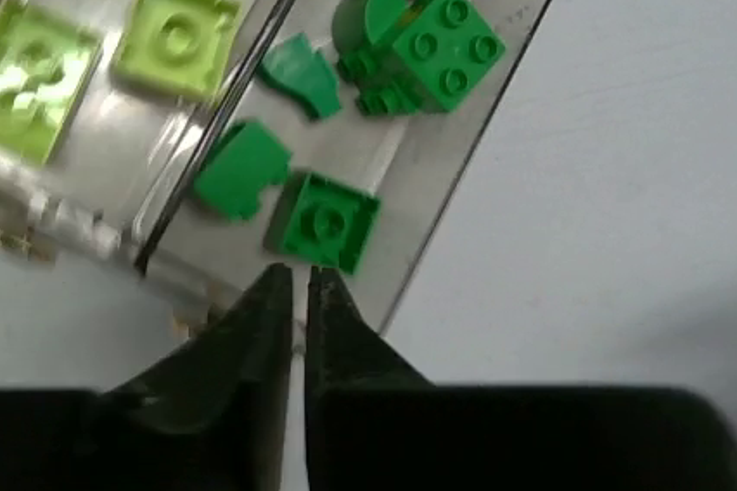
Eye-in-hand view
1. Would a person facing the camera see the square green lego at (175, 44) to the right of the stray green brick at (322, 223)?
yes
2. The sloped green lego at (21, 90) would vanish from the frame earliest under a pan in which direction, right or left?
right
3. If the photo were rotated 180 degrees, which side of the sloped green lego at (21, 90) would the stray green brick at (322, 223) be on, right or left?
left
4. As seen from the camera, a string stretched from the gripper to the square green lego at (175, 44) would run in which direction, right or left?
left
